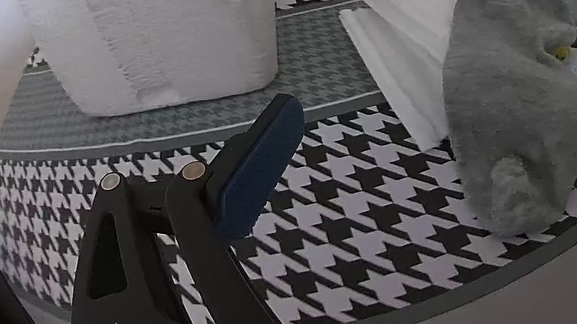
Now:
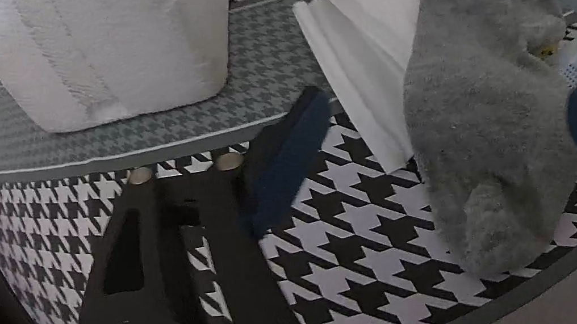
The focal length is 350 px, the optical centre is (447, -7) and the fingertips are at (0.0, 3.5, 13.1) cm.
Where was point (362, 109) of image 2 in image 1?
[402, 99]
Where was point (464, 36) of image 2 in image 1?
[491, 35]
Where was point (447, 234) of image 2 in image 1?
[474, 201]
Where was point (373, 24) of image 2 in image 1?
[414, 26]
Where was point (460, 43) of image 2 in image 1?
[488, 40]
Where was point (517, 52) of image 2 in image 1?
[536, 50]
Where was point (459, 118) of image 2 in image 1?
[488, 97]
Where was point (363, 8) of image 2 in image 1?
[405, 13]
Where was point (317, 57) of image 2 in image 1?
[362, 56]
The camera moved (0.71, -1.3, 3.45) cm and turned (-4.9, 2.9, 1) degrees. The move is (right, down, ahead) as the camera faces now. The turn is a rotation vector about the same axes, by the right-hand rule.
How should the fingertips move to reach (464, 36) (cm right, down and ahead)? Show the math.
Match in image 1: (491, 35)
Lens distortion: small
With the camera's turn undone = (491, 35) rotated by (4.9, -2.9, -1) degrees = (473, 4)
Shift in y = 4 − 36 = -32 px
Pixels from centre = 4 − (-7) = 11 px
Depth = (focal length × move down − pixels from centre × move ahead) ÷ shift = (350 × (-1.3) − 11 × 3.45) ÷ (-32) = (-455 − 37.95) ÷ (-32) = -492.95 ÷ (-32) = 15.4 cm
Right of the camera = (x − centre x) × depth ÷ focal length = (464 − 447) × 15.4 ÷ 350 = 0.7 cm
Down from the camera = (y − centre y) × depth ÷ focal length = (36 − (-7)) × 15.4 ÷ 350 = 1.9 cm
From the fingertips = (right, down, depth) − fingertips = (0.7, 1.9, 15.4) − (0.0, 3.5, 13.1) = (0.7, -1.6, 2.3) cm
Would closing now pinch that exact spot? no
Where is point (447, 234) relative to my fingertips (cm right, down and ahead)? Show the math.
Match in image 1: (474, 201)
Lens distortion: too large to triangulate
Estimated depth ≈ 11.9 cm
Right of the camera ≈ 0.0 cm
Down from the camera ≈ 9.9 cm
From the fingertips = (right, down, depth) − fingertips = (0.0, 9.9, 11.9) − (0.0, 3.5, 13.1) = (0.0, 6.4, -1.2) cm
Would closing now pinch that exact spot? no
